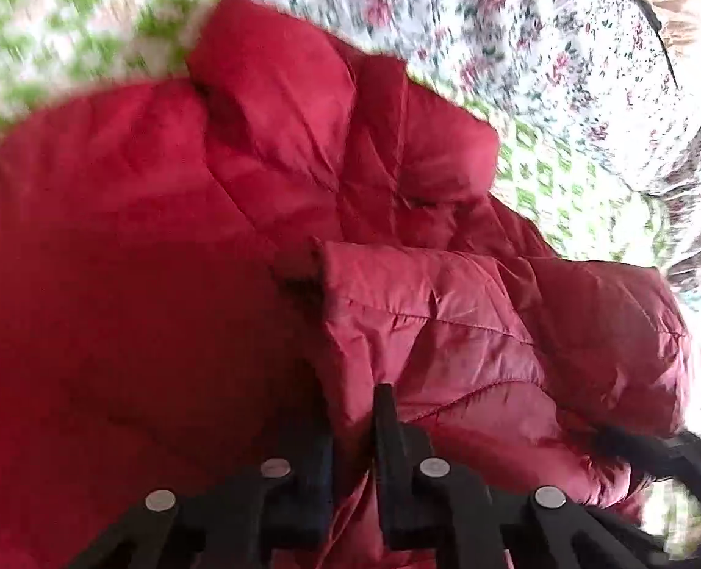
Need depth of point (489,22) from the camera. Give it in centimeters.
About 29.8 cm from the camera.

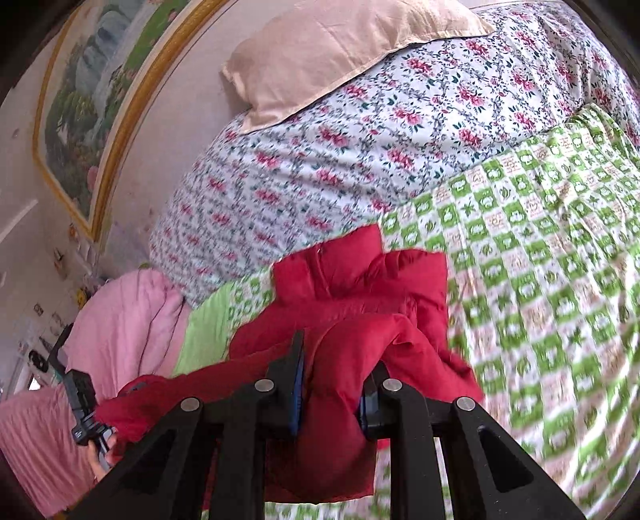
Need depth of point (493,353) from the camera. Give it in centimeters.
About 23.4 cm from the camera.

